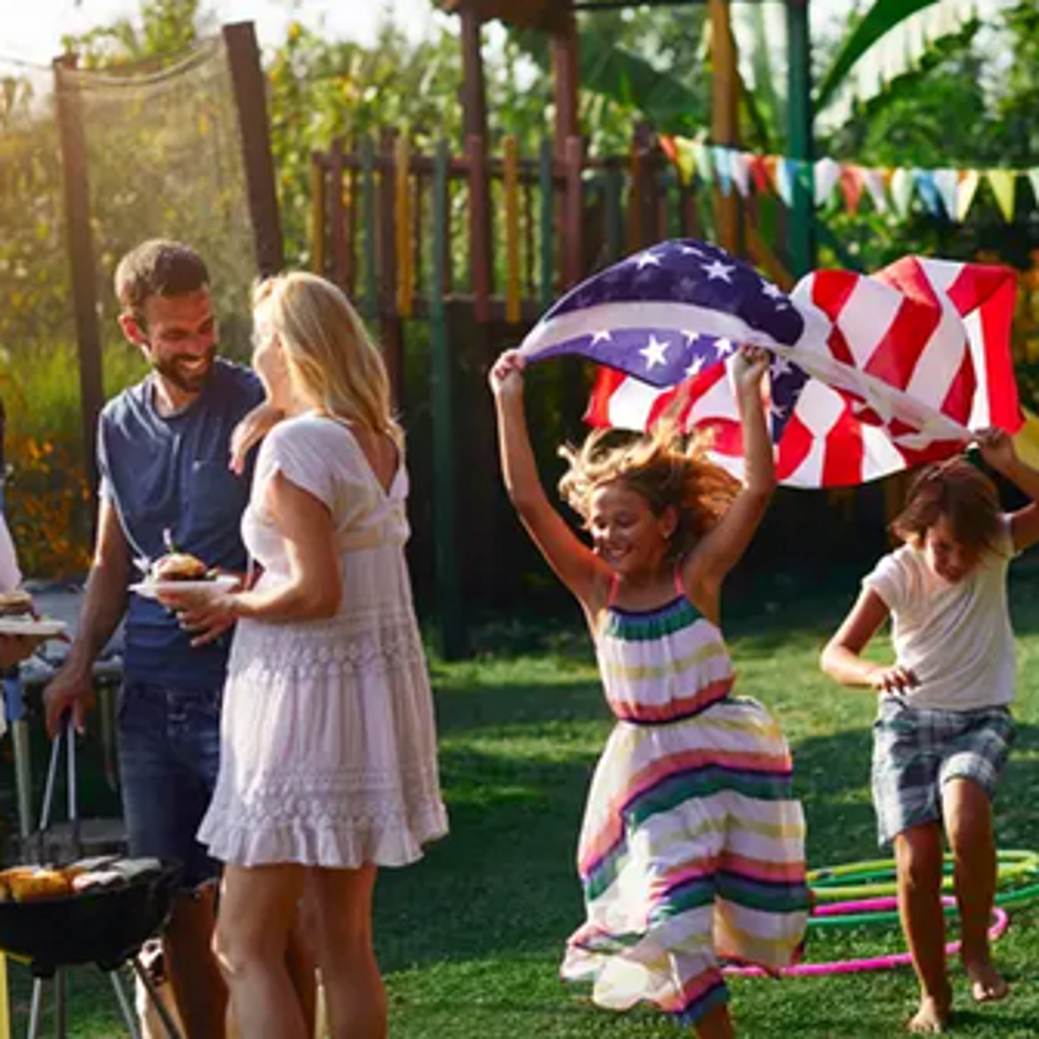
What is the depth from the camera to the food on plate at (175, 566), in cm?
494.5
